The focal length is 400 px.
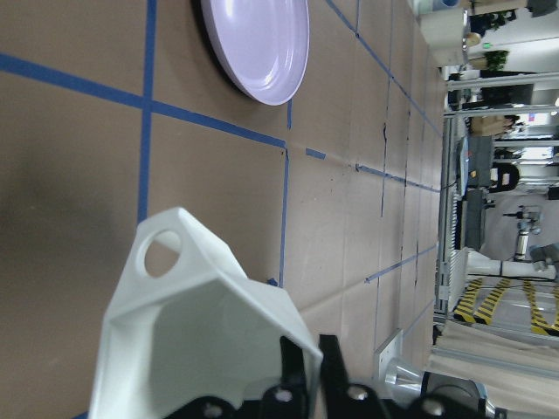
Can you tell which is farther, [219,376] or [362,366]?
[362,366]

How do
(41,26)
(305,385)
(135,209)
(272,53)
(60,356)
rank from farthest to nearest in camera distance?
1. (272,53)
2. (135,209)
3. (60,356)
4. (41,26)
5. (305,385)

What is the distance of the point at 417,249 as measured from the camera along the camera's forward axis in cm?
140.1

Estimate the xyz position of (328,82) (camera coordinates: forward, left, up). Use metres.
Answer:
(0.639, -0.072, 0.200)

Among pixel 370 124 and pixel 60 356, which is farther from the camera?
pixel 370 124

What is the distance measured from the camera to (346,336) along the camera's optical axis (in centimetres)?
78.5

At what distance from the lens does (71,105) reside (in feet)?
0.87

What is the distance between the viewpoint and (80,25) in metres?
0.27

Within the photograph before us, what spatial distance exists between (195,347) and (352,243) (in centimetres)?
60.3

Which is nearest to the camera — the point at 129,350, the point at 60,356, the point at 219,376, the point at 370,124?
the point at 129,350

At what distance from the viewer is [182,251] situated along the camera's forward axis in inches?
6.56

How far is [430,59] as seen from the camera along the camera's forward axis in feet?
4.70

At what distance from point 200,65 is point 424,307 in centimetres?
151.6

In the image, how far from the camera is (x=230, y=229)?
428mm

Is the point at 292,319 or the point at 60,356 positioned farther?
the point at 60,356

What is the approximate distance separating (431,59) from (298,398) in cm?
157.5

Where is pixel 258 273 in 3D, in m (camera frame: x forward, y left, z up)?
(0.484, 0.029, -0.078)

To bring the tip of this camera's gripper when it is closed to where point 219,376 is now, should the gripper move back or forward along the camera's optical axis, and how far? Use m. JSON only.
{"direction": "forward", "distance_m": 0.058}

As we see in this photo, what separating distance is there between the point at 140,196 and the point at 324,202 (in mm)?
377

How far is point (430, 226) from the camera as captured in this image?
1.63 metres

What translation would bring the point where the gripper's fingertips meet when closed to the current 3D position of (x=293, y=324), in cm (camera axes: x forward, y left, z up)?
(0.6, 0.8, 1.1)

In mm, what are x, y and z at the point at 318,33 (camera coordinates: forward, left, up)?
(596, -52, 259)

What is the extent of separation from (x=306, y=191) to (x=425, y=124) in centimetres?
100.2

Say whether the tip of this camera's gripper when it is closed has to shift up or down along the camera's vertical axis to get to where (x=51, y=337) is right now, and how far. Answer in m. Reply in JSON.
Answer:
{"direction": "down", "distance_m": 0.025}

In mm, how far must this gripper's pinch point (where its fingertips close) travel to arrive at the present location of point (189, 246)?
67

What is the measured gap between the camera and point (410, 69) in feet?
3.77
